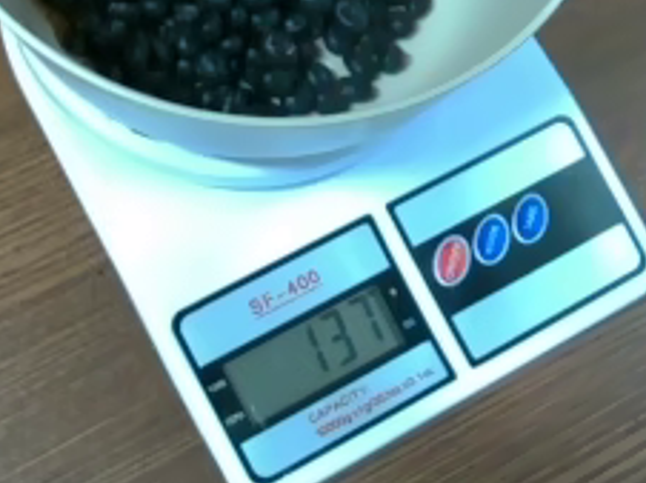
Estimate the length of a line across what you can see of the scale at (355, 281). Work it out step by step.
Actual size ≈ 14.9 cm
Edge pixels: (125, 280), (543, 56)
Size in pixels = √((543 − 125)² + (280 − 56)²) = 474 px
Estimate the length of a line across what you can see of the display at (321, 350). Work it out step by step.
Actual size ≈ 5.1 cm
Edge pixels: (241, 396), (390, 312)
Size in pixels = √((390 − 241)² + (396 − 312)²) = 171 px
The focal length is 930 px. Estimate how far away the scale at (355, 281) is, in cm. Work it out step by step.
Distance = focal length × actual size ÷ size in pixels = 930 × 14.9 ÷ 474 = 29.2 cm
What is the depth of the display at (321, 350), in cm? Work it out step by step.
Distance = focal length × actual size ÷ size in pixels = 930 × 5.1 ÷ 171 = 27.7 cm
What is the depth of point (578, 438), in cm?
29.2
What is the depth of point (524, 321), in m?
0.282
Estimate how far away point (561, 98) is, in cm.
29.4
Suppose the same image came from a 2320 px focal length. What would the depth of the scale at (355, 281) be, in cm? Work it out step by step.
Distance = focal length × actual size ÷ size in pixels = 2320 × 14.9 ÷ 474 = 72.9 cm
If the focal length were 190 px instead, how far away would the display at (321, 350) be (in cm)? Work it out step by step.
Distance = focal length × actual size ÷ size in pixels = 190 × 5.1 ÷ 171 = 5.7 cm
